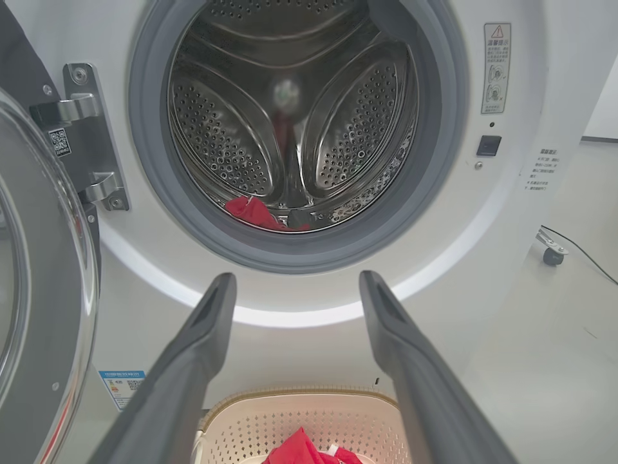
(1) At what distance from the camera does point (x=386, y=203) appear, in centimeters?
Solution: 36.5cm, roughly.
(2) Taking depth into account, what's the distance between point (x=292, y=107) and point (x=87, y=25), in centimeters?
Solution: Somewhere around 41.3cm.
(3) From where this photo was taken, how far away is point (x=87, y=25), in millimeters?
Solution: Its depth is about 222mm.
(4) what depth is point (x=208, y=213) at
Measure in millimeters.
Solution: About 341mm from the camera.
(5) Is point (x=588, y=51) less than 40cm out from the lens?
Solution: Yes.
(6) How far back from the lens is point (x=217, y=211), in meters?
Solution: It's 0.374m away.
